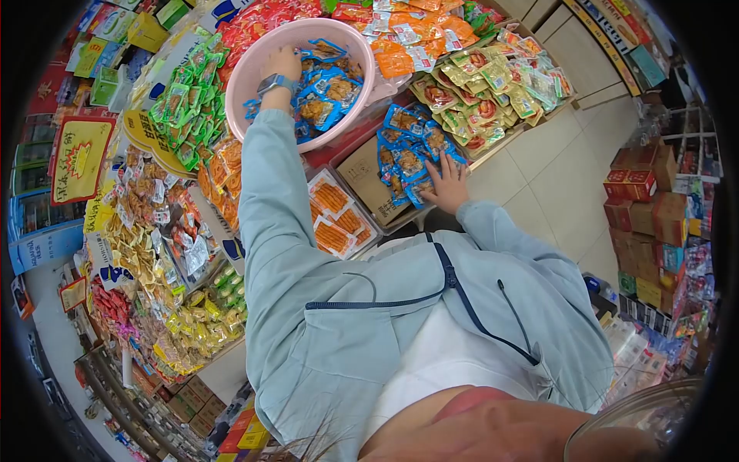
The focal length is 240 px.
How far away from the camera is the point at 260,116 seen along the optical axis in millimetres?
315

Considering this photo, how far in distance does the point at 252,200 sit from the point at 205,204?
1.294 feet

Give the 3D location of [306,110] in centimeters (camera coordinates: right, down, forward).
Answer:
(-11.5, -23.8, 39.5)

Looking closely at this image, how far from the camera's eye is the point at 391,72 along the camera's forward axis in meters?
0.435

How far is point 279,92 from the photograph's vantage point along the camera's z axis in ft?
1.077

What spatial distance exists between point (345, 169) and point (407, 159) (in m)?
0.171

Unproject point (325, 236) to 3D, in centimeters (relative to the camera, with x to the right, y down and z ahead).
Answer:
(-11.0, 0.0, 61.9)

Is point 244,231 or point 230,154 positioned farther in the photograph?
point 230,154

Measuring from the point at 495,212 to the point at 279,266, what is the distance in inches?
16.88

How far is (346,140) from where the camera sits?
60.6 cm

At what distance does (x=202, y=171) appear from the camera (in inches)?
20.04

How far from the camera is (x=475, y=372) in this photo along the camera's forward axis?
155 millimetres

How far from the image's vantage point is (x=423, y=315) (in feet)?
0.727

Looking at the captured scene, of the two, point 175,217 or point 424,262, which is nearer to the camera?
point 424,262

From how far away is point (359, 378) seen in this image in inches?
6.40

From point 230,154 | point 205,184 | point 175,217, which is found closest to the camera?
point 230,154

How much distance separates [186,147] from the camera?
1.625ft

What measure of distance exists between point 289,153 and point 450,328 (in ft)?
1.012

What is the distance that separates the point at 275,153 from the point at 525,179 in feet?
4.958

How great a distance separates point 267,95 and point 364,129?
0.324 metres

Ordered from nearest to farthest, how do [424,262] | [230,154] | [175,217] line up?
[424,262] → [230,154] → [175,217]

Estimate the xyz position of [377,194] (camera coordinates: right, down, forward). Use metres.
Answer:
(0.028, -0.115, 0.639)

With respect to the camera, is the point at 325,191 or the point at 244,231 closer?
the point at 244,231
